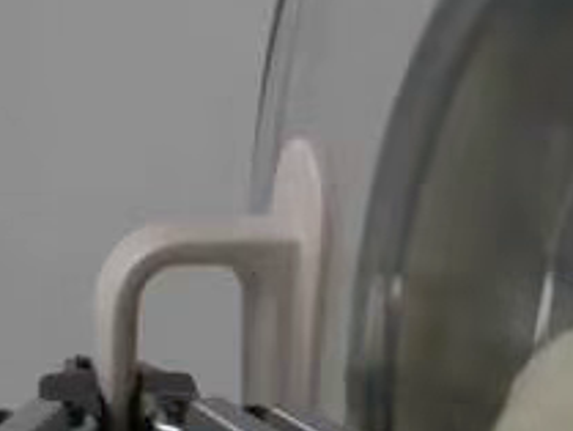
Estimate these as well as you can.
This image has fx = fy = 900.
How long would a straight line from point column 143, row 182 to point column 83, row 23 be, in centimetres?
10

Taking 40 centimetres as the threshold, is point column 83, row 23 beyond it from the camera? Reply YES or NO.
YES

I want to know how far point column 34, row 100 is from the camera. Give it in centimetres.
53

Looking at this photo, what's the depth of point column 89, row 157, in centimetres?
55

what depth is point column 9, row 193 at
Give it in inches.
21

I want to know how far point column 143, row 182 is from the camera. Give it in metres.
0.55

